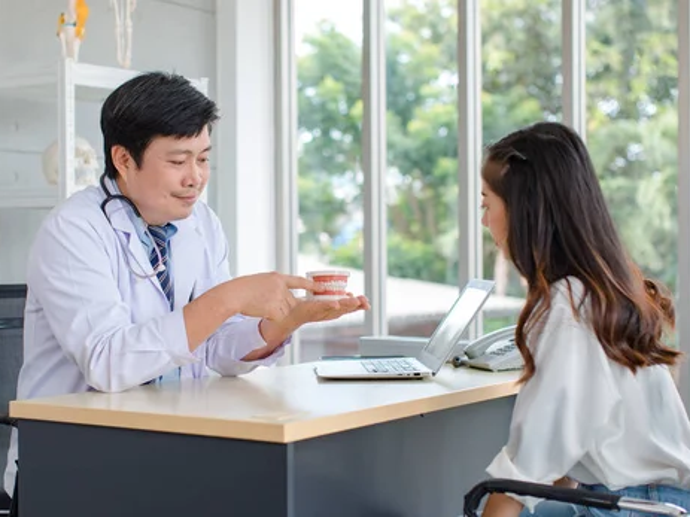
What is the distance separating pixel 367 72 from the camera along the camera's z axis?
4.19 m

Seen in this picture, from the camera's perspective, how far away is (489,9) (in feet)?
12.6

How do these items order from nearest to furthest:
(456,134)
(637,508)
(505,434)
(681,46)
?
(637,508) → (505,434) → (681,46) → (456,134)

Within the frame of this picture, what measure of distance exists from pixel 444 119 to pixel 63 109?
1356mm

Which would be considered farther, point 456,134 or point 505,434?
point 456,134

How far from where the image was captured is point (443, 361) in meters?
2.26

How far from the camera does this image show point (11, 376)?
276 centimetres

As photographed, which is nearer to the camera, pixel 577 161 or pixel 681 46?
pixel 577 161

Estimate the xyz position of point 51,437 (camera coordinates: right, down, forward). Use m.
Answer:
(-0.51, 0.31, 1.90)

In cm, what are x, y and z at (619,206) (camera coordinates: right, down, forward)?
(87, -17, 352)

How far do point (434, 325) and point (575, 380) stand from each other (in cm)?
232

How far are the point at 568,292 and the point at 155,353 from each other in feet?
2.49

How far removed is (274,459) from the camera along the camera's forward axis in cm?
165

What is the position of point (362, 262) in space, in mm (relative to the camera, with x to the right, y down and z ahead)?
(69, 17, 4237)

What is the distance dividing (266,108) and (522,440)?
3.02 m

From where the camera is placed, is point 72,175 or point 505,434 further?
point 72,175

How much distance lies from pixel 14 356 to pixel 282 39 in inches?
85.9

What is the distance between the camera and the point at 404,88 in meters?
4.12

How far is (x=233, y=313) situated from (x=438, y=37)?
2.18m

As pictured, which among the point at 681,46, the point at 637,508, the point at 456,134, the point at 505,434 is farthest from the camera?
the point at 456,134

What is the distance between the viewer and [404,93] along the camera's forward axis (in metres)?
4.12

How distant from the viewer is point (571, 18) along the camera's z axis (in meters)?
3.57

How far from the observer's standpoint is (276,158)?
459cm
